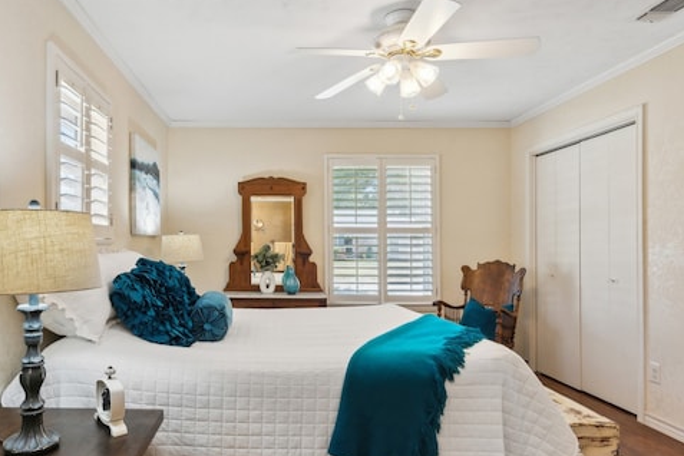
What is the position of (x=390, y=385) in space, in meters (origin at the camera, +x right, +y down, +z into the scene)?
(0.18, 0.57, 1.62)

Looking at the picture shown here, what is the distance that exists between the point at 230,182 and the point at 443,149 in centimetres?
216

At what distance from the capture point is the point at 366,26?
257 cm

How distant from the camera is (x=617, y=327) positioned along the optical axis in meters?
3.26

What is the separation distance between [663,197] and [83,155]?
343 centimetres

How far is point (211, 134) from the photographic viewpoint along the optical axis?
4515mm

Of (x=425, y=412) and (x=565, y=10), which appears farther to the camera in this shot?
(x=565, y=10)

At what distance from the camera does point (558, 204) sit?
3995mm

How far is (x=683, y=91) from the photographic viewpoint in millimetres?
2771

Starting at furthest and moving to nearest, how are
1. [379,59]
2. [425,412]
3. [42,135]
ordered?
[379,59]
[42,135]
[425,412]

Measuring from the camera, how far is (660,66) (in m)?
2.94

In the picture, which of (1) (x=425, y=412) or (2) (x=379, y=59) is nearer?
(1) (x=425, y=412)

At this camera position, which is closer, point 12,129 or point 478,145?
point 12,129

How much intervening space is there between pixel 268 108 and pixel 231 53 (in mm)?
1132

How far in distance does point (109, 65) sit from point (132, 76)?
396 millimetres

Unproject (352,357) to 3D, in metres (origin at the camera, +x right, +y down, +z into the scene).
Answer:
(0.04, 0.50, 1.72)

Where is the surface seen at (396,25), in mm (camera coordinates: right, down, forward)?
(281, -1042, 2398)

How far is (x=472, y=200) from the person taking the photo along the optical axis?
463 cm

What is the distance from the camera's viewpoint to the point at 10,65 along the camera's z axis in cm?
180

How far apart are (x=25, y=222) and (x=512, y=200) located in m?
4.33

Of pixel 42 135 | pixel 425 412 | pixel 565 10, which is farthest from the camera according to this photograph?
pixel 565 10

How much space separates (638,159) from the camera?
306 centimetres

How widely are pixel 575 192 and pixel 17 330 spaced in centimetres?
386
